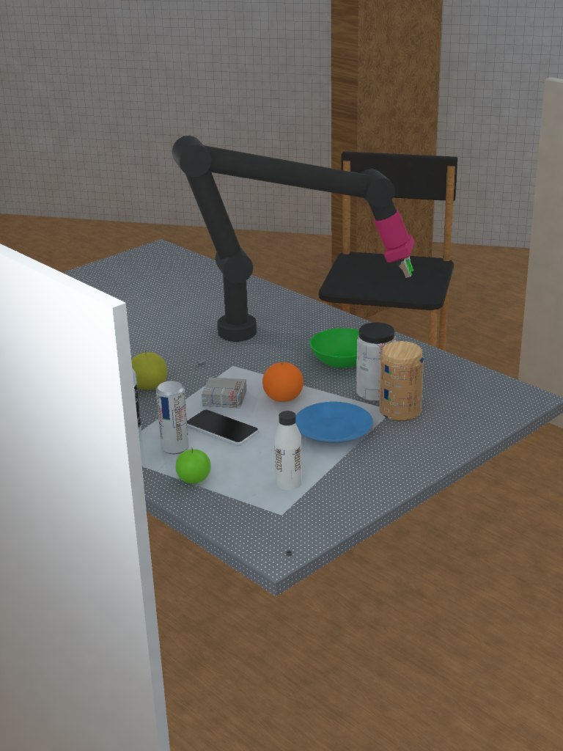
I'd like the distance from the camera to the bowl at (336, 347).
The estimated depth of the bowl at (336, 347) from the camera is 2.45 metres.
How far does the spot at pixel (277, 277) lie from the point of view of this shot?
In camera coordinates, the spot at pixel (277, 277) has a depth of 5.17 metres.
Now determine: the jar at (371, 358) or the spot at pixel (519, 352), which is farther from the camera?
Ranking the jar at (371, 358) and the spot at pixel (519, 352) by depth, the farther comes out as the spot at pixel (519, 352).
How far does the jar at (371, 358) sit from the box at (224, 392)?
The box at (224, 392) and the jar at (371, 358) are 0.31 metres apart.
Tell me the distance from the viewpoint to the spot at pixel (408, 394).
The camera depth at the spot at pixel (408, 394) is 2.14 metres.
What distance separates the bottle at (288, 452) from the camera?
From the lens, the bottle at (288, 452) is about 1.94 metres away.
